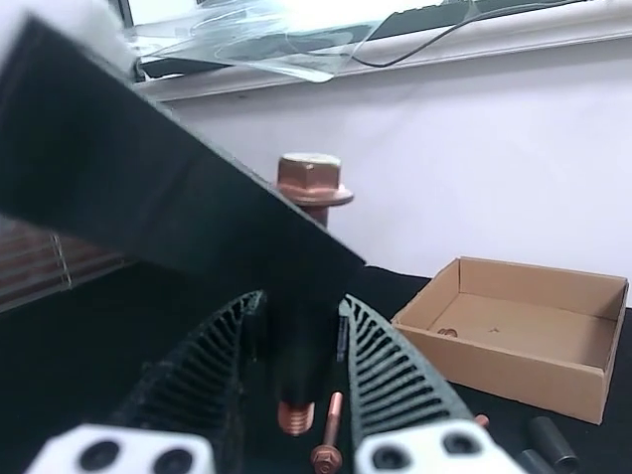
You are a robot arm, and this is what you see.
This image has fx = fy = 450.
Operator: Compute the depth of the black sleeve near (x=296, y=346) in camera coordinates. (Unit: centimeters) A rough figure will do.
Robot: Around 12 centimeters
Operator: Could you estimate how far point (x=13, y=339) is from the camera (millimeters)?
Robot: Around 540 millimeters
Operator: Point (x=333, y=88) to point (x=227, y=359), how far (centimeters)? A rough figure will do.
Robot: Around 48 centimeters
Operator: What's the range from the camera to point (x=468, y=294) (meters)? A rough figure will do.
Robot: Around 0.47 meters
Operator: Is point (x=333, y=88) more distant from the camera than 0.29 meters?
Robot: Yes
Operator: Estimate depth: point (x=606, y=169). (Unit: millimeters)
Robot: Around 399 millimeters
